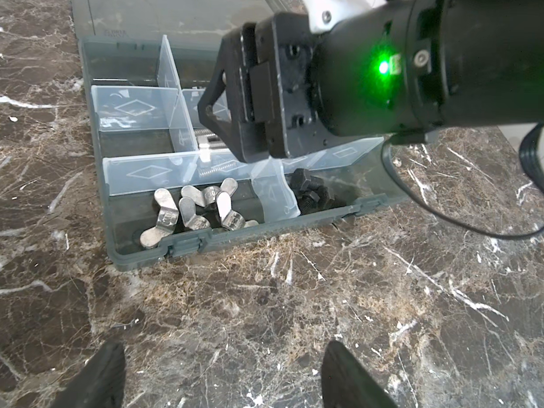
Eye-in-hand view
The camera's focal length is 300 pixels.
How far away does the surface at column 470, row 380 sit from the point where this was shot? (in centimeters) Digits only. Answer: 34.4
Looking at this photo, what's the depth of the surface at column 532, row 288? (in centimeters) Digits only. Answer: 45.5
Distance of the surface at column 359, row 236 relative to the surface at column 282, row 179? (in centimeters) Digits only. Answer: 13.6
